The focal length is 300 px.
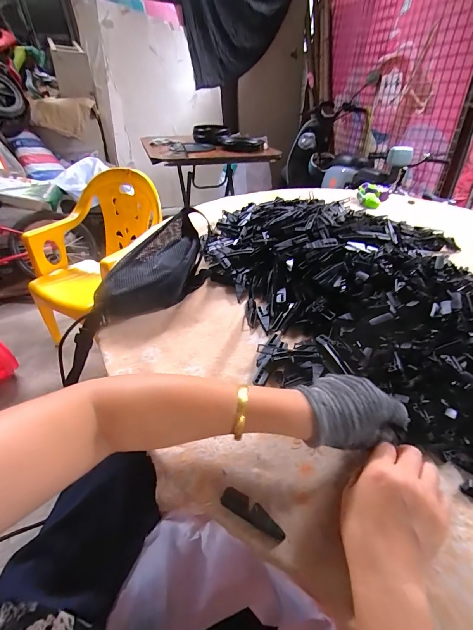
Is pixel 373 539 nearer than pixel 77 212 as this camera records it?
Yes

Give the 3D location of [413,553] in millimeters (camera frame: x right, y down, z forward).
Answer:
(133, 179, 226)

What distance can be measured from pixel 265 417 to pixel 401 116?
2734 millimetres

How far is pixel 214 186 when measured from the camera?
7.714 ft

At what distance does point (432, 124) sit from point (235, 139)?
1314 mm

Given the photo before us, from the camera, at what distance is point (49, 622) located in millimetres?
267

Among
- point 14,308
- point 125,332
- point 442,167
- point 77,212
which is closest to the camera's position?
point 125,332

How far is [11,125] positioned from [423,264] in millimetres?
2292

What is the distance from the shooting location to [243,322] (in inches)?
19.82

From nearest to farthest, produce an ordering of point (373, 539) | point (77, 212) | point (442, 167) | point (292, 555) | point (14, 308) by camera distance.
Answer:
1. point (373, 539)
2. point (292, 555)
3. point (77, 212)
4. point (14, 308)
5. point (442, 167)

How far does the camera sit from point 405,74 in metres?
2.14

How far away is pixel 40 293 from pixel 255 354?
1161 millimetres

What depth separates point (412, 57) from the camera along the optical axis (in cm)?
204.6

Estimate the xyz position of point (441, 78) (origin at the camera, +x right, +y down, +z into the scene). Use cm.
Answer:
(129.2, -149.2, 189.0)

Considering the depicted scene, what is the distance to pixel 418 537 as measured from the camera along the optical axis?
0.757 feet

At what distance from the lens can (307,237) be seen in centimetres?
56.2

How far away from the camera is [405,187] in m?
2.21

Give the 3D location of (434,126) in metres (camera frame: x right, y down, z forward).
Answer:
(1.300, -1.239, 1.977)

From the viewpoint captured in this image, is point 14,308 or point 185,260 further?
point 14,308

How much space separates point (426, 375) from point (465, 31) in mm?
2411

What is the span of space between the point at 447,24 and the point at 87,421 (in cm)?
280.1

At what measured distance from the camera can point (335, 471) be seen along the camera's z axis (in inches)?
12.68

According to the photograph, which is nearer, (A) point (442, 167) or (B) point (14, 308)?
(B) point (14, 308)
